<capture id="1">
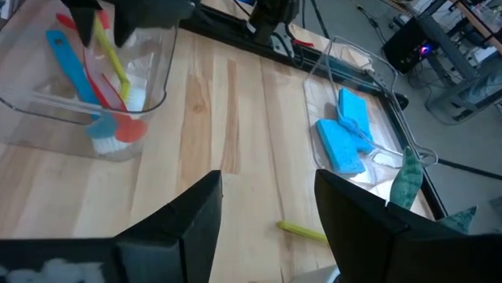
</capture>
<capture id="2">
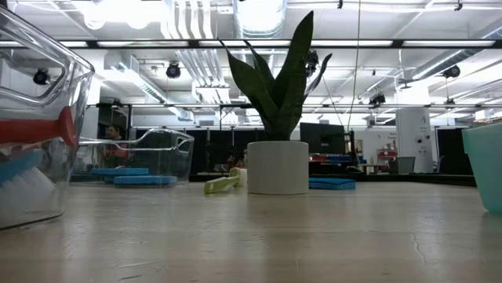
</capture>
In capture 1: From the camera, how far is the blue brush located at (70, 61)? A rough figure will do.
13in.

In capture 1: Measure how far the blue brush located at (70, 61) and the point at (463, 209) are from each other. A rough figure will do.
109in.

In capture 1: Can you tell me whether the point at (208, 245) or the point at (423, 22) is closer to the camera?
The point at (208, 245).

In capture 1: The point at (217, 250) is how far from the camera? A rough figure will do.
11in.

